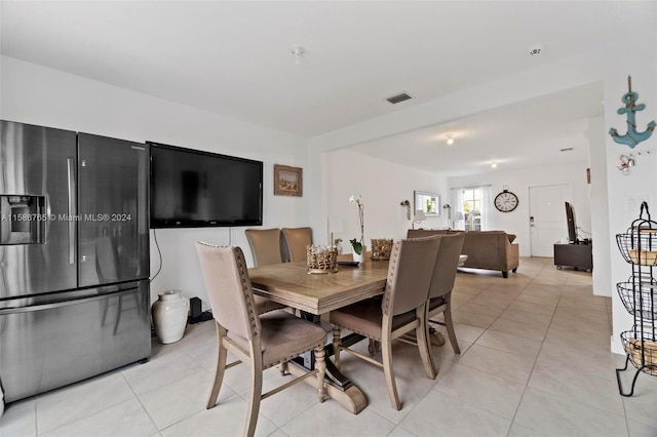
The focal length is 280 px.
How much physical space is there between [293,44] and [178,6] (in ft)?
2.52

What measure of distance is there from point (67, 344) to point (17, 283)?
50 centimetres

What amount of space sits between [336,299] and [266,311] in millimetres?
1028

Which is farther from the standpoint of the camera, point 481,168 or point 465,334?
point 481,168

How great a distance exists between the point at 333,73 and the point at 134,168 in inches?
72.8

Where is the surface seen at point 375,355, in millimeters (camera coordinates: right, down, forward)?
(372, 1093, 2268)

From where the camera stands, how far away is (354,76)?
104 inches

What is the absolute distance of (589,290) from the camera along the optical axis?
4.07 m

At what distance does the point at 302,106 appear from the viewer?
329 cm

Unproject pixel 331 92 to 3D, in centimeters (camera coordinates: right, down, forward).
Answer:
(3, -131, 297)

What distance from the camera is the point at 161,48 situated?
2.16m

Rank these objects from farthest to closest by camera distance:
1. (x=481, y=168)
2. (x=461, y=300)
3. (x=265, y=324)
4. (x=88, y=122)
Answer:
(x=481, y=168) → (x=461, y=300) → (x=88, y=122) → (x=265, y=324)

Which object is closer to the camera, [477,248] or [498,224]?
[477,248]

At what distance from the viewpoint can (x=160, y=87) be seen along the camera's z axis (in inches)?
109

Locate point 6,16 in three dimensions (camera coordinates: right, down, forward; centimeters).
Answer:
(-203, -127, 179)

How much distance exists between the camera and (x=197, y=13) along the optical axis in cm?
181

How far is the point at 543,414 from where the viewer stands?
155 cm

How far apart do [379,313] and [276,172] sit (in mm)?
2799

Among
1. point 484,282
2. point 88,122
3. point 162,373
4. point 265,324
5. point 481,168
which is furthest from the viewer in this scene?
point 481,168

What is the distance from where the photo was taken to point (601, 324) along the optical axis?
2.81 meters

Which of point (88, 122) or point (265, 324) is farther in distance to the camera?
point (88, 122)

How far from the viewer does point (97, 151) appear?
2070mm

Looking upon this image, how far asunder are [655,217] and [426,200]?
6.04 meters
